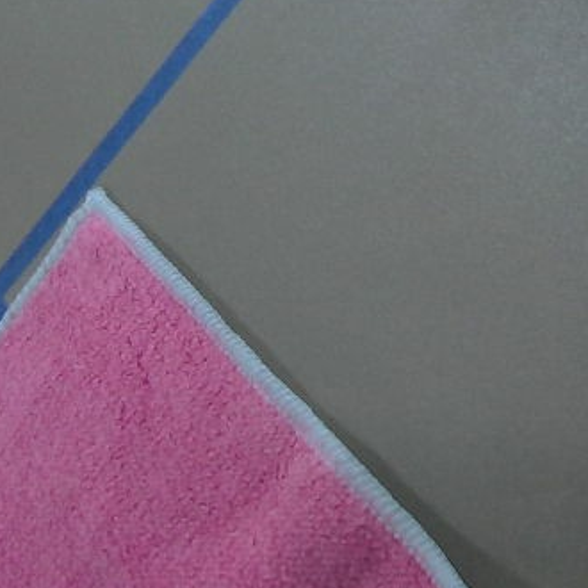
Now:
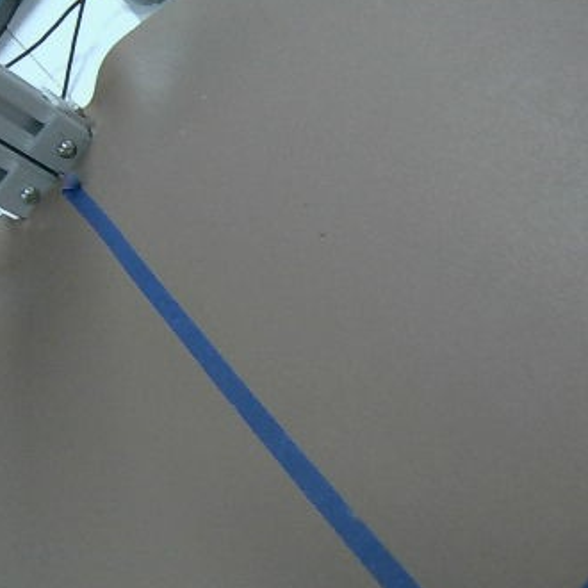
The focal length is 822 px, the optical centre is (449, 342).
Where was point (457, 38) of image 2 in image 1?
out of view
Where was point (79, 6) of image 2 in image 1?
out of view
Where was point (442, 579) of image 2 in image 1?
out of view
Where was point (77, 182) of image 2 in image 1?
out of view
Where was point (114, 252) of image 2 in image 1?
out of view
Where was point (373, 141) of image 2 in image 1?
out of view
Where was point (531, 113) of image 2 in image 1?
out of view
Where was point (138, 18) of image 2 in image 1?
out of view
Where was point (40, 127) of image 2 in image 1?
out of view
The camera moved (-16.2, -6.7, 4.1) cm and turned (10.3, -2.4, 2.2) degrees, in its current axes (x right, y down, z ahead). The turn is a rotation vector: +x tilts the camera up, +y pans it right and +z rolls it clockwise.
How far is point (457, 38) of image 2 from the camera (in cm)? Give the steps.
Same point in image 1: out of view, so can't triangulate
Depth ≈ 35.8 cm
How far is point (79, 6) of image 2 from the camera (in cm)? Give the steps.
Same point in image 1: out of view, so can't triangulate
Depth ≈ 70.9 cm
